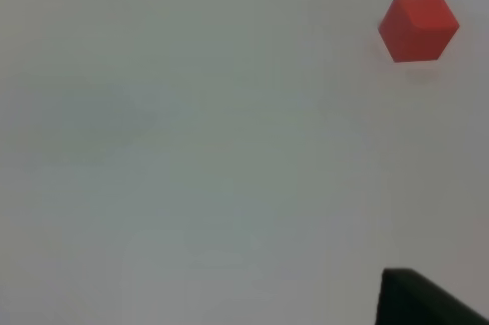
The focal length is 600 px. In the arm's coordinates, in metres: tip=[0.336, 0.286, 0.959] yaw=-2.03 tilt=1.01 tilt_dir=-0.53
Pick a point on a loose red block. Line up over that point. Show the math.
Loose red block: at (418, 26)
Where the gripper would land: below the picture
Error right in the picture: about 0.202 m
Error up in the picture: about 0.277 m
Picture right, in the arm's axes = (cos(yaw), sin(yaw)) = (cos(-2.03), sin(-2.03)) = (-0.443, -0.896)
Picture up, in the arm's axes = (-sin(yaw), cos(yaw)) = (0.896, -0.443)
Move = error right * picture right + error up * picture up = 0.202 * (-0.443, -0.896) + 0.277 * (0.896, -0.443) = (0.159, -0.304) m
New position = tip + move = (0.336, 0.286) + (0.159, -0.304) = (0.495, -0.018) m
Length of the move = sqrt(0.159^2 + (-0.304)^2) = 0.343 m
Lined up to begin with (within 0.02 m)? 0.343 >= 0.02, so no
